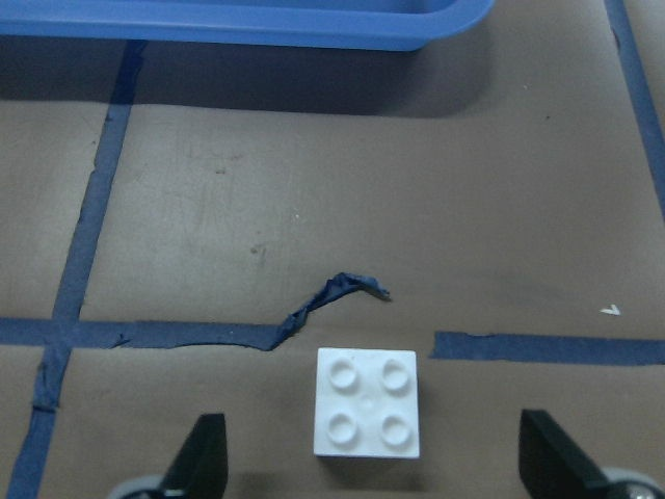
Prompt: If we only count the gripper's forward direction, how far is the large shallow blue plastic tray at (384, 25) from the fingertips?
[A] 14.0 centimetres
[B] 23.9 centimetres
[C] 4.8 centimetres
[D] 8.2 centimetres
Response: C

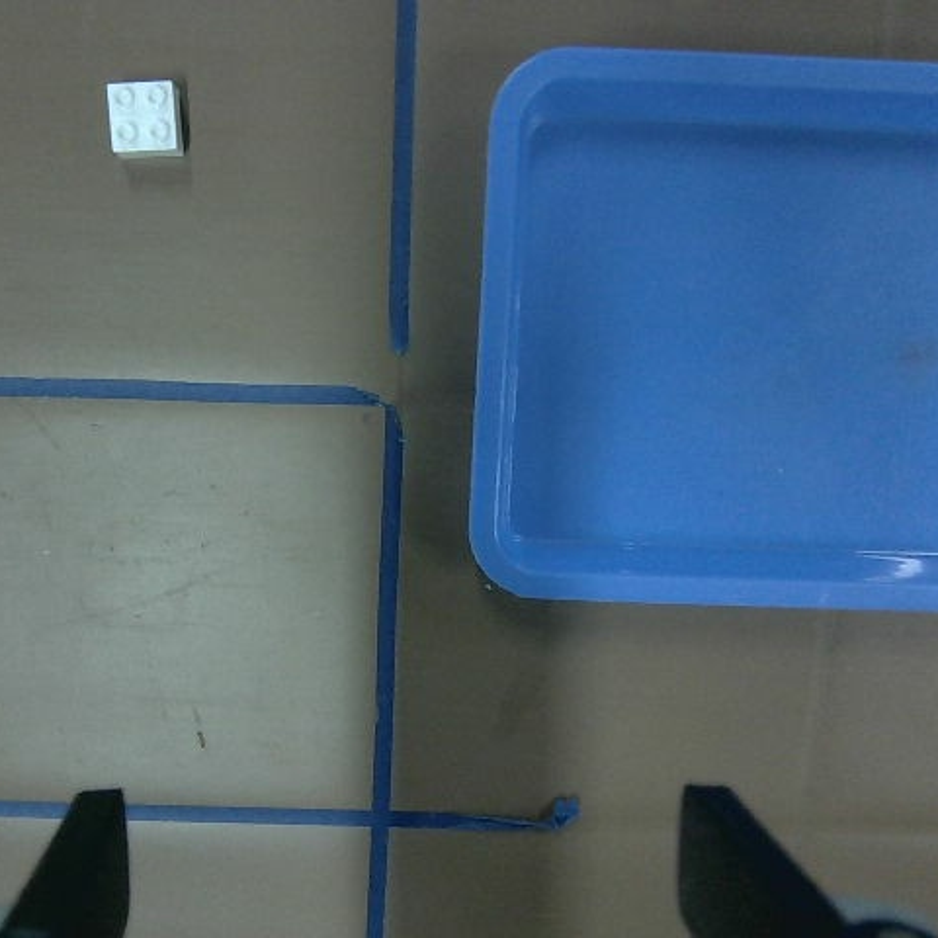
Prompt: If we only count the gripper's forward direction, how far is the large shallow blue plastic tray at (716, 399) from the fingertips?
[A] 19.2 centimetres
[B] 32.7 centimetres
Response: B

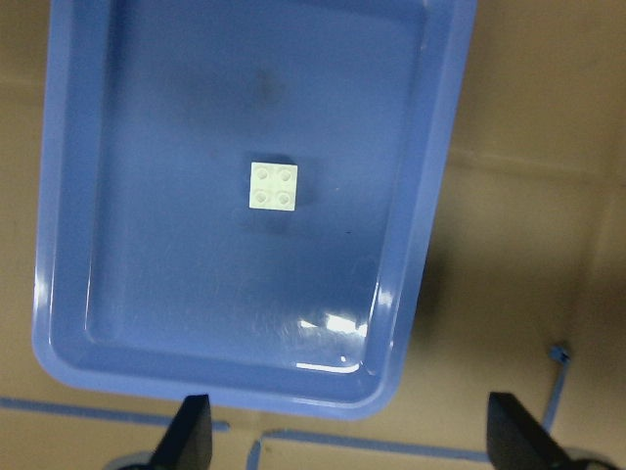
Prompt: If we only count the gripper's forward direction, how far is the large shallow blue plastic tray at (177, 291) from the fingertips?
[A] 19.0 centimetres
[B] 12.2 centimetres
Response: A

